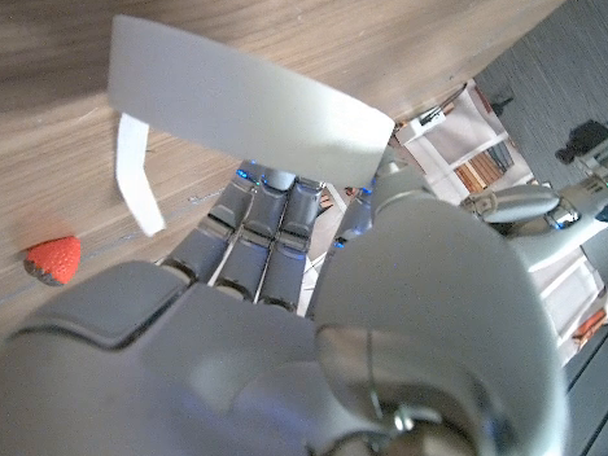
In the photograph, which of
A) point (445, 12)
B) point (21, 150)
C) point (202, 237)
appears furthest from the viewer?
point (445, 12)

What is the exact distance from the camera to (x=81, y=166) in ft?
0.679

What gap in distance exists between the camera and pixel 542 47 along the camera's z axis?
1.622 m

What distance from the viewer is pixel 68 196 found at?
23.0cm

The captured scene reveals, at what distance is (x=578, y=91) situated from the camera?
1.574 m

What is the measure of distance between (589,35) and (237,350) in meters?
2.203

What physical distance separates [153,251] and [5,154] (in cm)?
40.5

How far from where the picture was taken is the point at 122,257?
0.459 m

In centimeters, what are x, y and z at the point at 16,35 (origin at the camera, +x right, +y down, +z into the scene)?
(-11.9, -7.3, 11.5)

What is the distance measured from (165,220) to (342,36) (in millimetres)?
323

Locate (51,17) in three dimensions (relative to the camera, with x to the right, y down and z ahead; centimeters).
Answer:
(-10.5, -8.1, 11.7)

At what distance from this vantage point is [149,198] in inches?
12.64

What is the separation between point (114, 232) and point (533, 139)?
7.003 ft

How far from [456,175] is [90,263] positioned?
99.0 cm

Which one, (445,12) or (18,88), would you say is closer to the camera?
(18,88)

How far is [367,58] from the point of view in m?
0.329

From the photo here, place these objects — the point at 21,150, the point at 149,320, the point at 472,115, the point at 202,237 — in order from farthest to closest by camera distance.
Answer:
the point at 472,115
the point at 21,150
the point at 202,237
the point at 149,320

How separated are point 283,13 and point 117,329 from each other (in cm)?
20.5

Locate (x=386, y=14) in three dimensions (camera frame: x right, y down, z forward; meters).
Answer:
(0.074, -0.179, 0.271)

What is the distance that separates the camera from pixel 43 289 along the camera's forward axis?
0.379 meters

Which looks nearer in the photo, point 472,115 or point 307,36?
point 307,36

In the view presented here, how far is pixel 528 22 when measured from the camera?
630 mm

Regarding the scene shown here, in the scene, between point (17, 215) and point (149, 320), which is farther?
point (17, 215)
